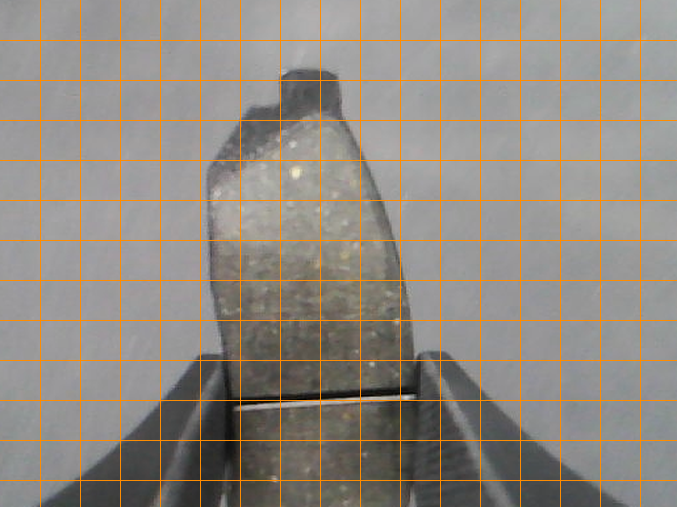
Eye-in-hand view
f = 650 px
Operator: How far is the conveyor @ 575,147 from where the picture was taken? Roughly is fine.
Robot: 469mm
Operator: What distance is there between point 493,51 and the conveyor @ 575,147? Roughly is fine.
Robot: 110mm
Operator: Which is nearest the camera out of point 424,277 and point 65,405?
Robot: point 65,405
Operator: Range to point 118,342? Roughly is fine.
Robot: 348mm
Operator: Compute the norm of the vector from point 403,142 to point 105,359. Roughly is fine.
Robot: 258mm
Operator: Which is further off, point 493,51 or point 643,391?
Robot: point 493,51
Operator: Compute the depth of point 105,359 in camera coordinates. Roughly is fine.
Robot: 342mm
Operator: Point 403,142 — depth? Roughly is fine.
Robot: 477mm
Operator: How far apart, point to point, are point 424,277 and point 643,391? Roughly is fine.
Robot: 137mm
